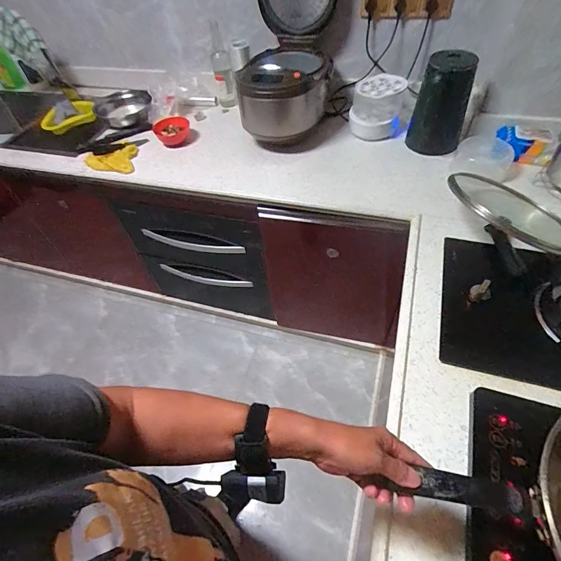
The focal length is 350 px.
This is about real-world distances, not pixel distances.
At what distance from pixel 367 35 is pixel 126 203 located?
0.930m

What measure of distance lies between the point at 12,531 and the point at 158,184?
0.998 m

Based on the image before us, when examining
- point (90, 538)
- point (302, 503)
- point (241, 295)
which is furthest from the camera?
point (241, 295)

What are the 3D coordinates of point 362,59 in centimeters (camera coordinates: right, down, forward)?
(25.3, -68.0, 107.4)

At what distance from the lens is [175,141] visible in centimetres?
112.4

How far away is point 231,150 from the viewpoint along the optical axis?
3.639 ft

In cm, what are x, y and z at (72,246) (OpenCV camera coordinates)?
(-104.9, -17.2, 175.6)

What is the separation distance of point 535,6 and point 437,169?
39.3 cm

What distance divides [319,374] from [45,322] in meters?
1.391

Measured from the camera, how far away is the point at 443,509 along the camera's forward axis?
0.509 metres

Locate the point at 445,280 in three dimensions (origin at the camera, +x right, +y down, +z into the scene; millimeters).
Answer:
(358, 1, 756)

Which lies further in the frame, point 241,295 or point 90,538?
point 241,295

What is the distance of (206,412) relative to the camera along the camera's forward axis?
371 millimetres

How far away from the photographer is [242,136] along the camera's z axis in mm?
1109

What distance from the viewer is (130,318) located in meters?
1.686

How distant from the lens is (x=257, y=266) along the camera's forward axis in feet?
4.259

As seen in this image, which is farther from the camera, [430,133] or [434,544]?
[430,133]

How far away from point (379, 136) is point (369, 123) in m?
0.053

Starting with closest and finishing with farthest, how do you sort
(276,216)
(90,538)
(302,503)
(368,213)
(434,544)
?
1. (90,538)
2. (434,544)
3. (368,213)
4. (276,216)
5. (302,503)

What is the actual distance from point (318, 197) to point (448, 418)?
633 mm

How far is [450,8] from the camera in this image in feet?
3.162

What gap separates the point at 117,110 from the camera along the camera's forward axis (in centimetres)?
127.9
